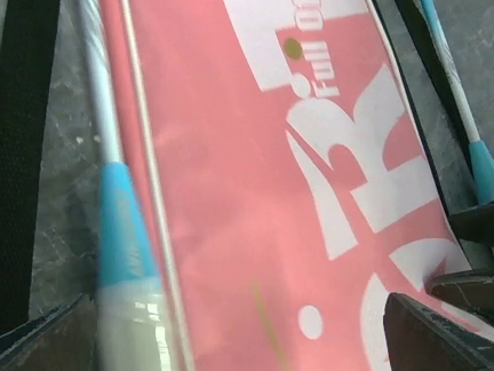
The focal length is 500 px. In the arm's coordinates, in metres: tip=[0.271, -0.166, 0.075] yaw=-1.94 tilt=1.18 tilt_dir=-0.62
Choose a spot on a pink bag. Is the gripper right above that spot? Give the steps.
Pink bag: pixel (301, 229)
Going straight down, the gripper lands at: (180, 318)
Error right in the picture ≈ 0.069 m
Error up in the picture ≈ 0.047 m
Picture right, in the arm's axes = (cos(yaw), sin(yaw)) = (cos(-1.94), sin(-1.94)) = (-0.361, -0.933)
Picture up, in the arm's axes = (-sin(yaw), cos(yaw)) = (0.933, -0.361)
Move = error right × picture right + error up × picture up = 0.069 × (-0.361, -0.933) + 0.047 × (0.933, -0.361) = (0.019, -0.081) m
Target = tip + move = (0.271, -0.166) + (0.019, -0.081) = (0.290, -0.247) m
Length of the move = √(0.019² + (-0.081)²) = 0.083 m
Lined up (within 0.02 m)? 0.083 ≥ 0.02, so no
